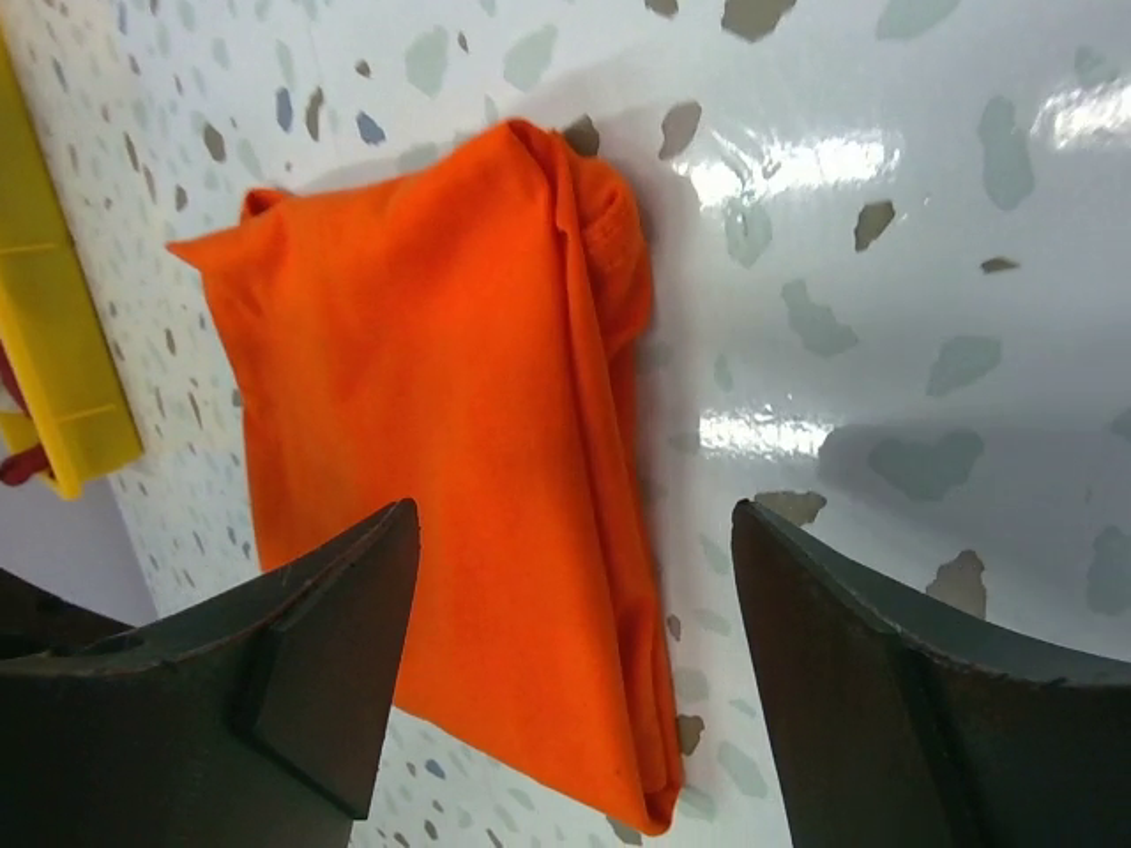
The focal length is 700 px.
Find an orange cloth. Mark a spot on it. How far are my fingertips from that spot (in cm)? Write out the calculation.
Where the fingertips would meet: at (573, 518), depth ~ 14.9 cm
Orange cloth: at (430, 327), depth ~ 19.8 cm
Ahead = object depth - fingertip depth = 19.8 - 14.9 = 4.9 cm
Right of the fingertips ~ -4.1 cm
Down from the fingertips ~ -4.8 cm
Distance = sqrt(ahead**2 + right**2 + down**2) = sqrt(4.9**2 + (-4.1)**2 + (-4.8)**2) = 8.0 cm
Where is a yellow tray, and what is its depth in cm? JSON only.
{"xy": [60, 361], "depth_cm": 51.0}
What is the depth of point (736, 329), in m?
0.160
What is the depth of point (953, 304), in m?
0.127
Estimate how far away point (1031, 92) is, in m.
0.110
